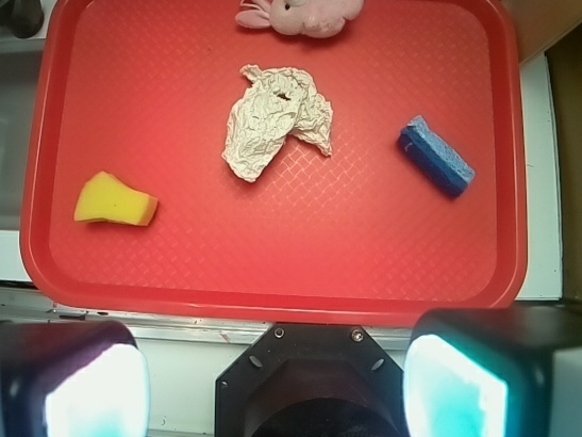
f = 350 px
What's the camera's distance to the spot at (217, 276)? Around 29.7 cm
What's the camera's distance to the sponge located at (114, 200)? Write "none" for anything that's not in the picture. Around 27.9 cm
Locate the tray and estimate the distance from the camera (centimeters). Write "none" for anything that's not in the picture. (504, 147), 31.3 cm
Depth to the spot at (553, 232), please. Around 32.3 cm
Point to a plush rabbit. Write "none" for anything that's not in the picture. (302, 10)
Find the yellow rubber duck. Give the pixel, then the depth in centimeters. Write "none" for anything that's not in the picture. none
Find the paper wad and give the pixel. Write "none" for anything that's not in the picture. (276, 120)
